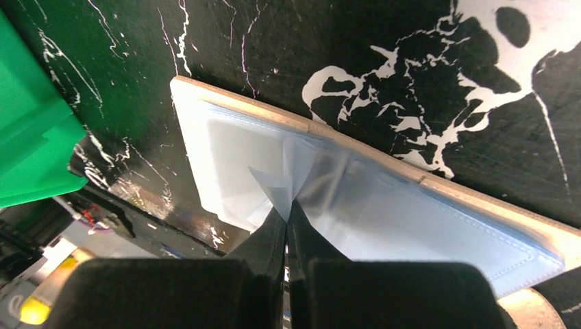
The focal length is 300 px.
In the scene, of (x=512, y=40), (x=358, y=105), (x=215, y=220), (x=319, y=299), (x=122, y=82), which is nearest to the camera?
(x=319, y=299)

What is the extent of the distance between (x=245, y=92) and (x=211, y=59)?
0.017m

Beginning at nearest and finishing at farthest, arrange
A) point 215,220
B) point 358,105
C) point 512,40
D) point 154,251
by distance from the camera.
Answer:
1. point 512,40
2. point 358,105
3. point 215,220
4. point 154,251

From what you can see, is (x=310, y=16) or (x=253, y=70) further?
(x=253, y=70)

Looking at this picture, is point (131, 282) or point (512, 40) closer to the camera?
point (131, 282)

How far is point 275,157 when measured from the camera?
127mm

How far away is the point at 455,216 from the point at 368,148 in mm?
39

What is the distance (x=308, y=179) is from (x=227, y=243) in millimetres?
148

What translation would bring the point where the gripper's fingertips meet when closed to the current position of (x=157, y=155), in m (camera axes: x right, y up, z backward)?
(-0.082, 0.027, -0.036)

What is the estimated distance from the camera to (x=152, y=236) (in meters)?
0.354

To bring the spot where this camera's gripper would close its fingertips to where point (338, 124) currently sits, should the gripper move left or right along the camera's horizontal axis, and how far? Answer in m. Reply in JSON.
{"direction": "right", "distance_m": 0.018}

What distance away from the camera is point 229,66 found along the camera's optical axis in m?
0.108

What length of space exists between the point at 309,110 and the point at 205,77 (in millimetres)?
44

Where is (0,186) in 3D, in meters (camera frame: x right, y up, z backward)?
(-0.157, -0.010, -0.159)

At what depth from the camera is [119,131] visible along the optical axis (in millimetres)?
185

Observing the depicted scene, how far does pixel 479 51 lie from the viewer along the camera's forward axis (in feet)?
0.230

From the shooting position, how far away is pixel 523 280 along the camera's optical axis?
11.0cm

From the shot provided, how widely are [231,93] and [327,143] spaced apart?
42 mm

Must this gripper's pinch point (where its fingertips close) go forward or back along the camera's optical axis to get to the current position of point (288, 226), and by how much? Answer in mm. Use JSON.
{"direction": "back", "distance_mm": 42}

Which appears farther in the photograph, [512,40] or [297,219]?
[297,219]

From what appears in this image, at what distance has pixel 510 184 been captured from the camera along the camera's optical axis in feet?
0.301

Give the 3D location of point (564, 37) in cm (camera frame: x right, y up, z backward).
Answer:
(5.7, 2.7, -6.2)

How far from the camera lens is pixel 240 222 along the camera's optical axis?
189 millimetres

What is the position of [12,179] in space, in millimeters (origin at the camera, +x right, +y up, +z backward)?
(-156, -7, -164)

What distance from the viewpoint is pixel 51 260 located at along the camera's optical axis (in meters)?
0.352

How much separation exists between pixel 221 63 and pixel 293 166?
0.049 metres

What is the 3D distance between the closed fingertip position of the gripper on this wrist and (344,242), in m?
0.035
